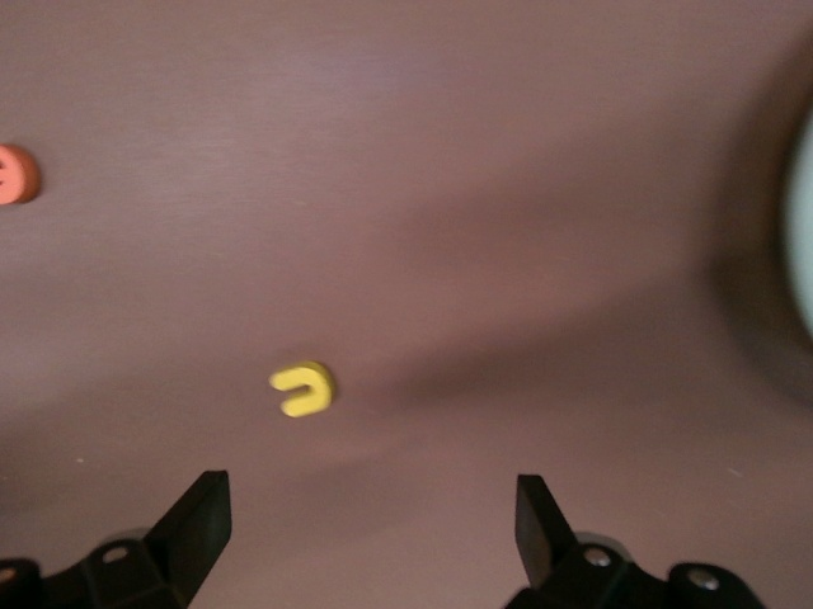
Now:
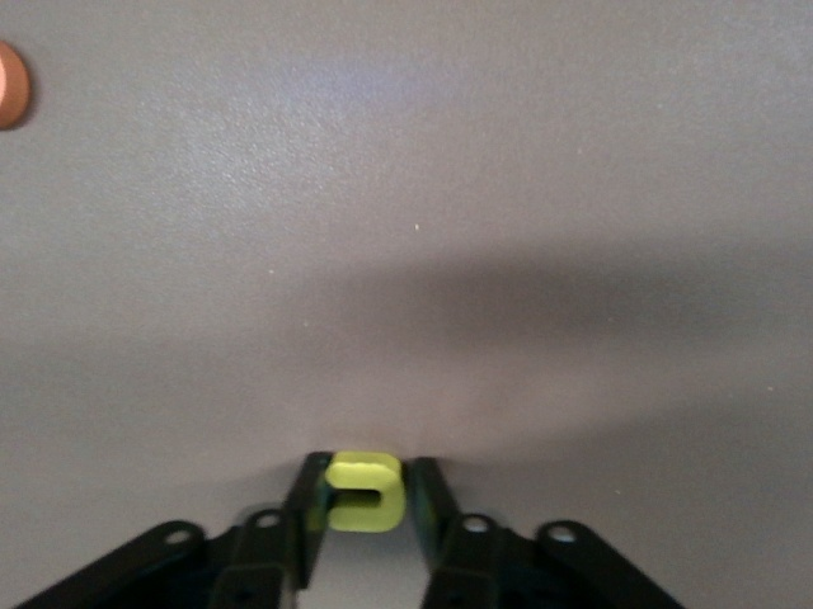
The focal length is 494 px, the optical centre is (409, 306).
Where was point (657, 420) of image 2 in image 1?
[491, 299]
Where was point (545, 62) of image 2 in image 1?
[351, 77]
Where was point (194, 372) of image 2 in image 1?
[187, 333]
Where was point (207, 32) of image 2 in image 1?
[132, 110]
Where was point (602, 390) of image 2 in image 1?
[449, 287]
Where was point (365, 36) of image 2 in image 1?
[231, 88]
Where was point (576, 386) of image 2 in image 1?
[431, 288]
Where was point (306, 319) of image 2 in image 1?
[247, 283]
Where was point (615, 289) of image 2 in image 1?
[439, 218]
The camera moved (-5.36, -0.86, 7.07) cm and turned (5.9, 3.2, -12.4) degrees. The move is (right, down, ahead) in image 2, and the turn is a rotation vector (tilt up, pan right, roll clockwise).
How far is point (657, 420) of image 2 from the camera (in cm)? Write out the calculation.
Match in image 1: (491, 299)
Lens distortion: small
With the camera's turn undone = (491, 299) rotated by (-5.9, -3.2, 12.4) degrees = (458, 364)
Parallax in x = 458 - 657 = -199 px
Pixels from centre = 458 - 409 = 49 px
Depth = (focal length * move right - pixels from centre * move ahead) / parallax = (494 * (-5.36) - 49 * 7.07) / (-199) = (-2647.84 - 346.43) / (-199) = -2994.27 / (-199) = 15.0 cm
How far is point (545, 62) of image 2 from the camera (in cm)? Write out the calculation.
Match in image 1: (351, 77)
Lens distortion: small
With the camera's turn undone = (351, 77) rotated by (-5.9, -3.2, 12.4) degrees = (370, 125)
Parallax in x = 370 - 545 = -175 px
Pixels from centre = 370 - 409 = -39 px
Depth = (focal length * move right - pixels from centre * move ahead) / parallax = (494 * (-5.36) - (-39) * 7.07) / (-175) = (-2647.84 - (-275.73)) / (-175) = -2372.11 / (-175) = 13.6 cm
